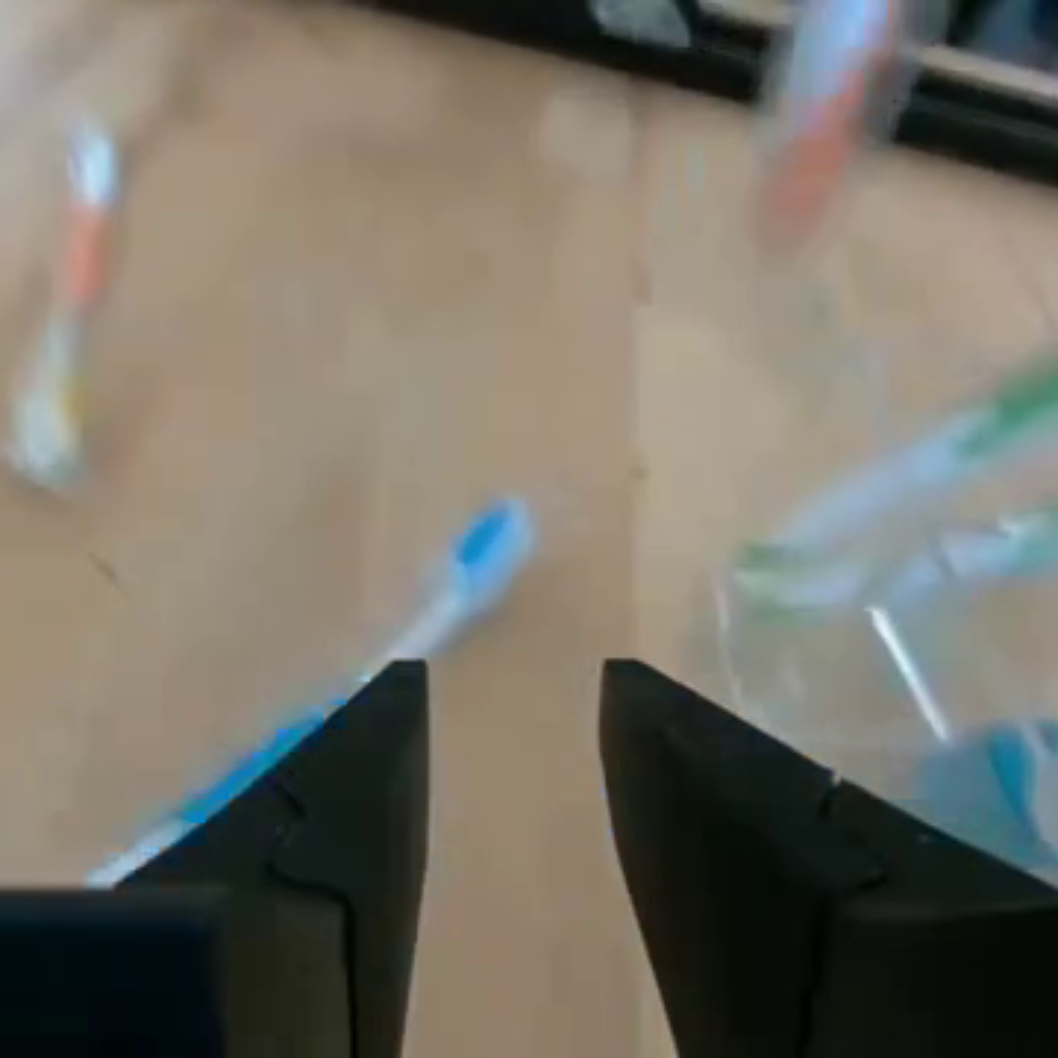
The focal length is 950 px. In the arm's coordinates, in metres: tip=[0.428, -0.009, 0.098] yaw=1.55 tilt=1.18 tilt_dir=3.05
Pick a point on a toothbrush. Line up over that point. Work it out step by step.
Toothbrush: pixel (492, 553)
Spot straight below the gripper: (384, 997)
Error right in the picture ≈ 0.019 m
Error up in the picture ≈ 0.094 m
Picture right, in the arm's axes = (cos(yaw), sin(yaw)) = (cos(1.55), sin(1.55)) = (0.021, 1.000)
Picture up, in the arm's axes = (-sin(yaw), cos(yaw)) = (-1.000, 0.021)
Move = error right · picture right + error up · picture up = 0.019 · (0.021, 1.000) + 0.094 · (-1.000, 0.021) = (-0.094, 0.021) m
Target = tip + move = (0.428, -0.009) + (-0.094, 0.021) = (0.334, 0.012) m
Length of the move = √((-0.094)² + 0.021²) = 0.096 m
Already lined up (within 0.02 m)? 0.096 ≥ 0.02, so no
